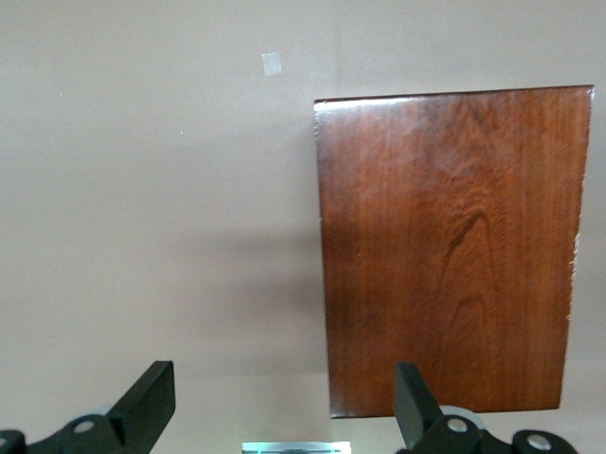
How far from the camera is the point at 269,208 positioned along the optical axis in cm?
58.2

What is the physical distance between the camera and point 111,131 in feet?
1.852

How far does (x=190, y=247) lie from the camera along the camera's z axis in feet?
1.966

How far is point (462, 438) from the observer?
0.097 meters

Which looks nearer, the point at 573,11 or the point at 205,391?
the point at 573,11

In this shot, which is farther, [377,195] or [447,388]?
[447,388]

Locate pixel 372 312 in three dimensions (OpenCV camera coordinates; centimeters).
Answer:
(7.2, 8.8, 38.8)

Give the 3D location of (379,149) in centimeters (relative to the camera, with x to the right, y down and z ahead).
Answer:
(7.3, -7.3, 35.3)

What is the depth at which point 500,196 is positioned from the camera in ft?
1.174

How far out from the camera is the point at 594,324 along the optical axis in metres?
0.603

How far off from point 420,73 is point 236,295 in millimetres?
440

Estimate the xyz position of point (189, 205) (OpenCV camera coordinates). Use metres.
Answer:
(-0.176, -0.033, 0.585)

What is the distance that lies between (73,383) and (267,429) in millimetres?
352

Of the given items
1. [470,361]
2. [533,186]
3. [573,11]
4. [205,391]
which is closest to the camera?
[533,186]

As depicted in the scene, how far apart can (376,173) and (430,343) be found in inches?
7.46

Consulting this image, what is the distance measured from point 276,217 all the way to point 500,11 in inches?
16.92

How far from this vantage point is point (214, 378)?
25.50 inches

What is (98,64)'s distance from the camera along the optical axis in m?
0.545

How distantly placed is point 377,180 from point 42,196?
532mm

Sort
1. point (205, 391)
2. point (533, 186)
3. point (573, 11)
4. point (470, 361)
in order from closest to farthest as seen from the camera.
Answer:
1. point (533, 186)
2. point (470, 361)
3. point (573, 11)
4. point (205, 391)

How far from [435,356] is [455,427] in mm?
324

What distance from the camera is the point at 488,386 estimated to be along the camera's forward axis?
403 millimetres
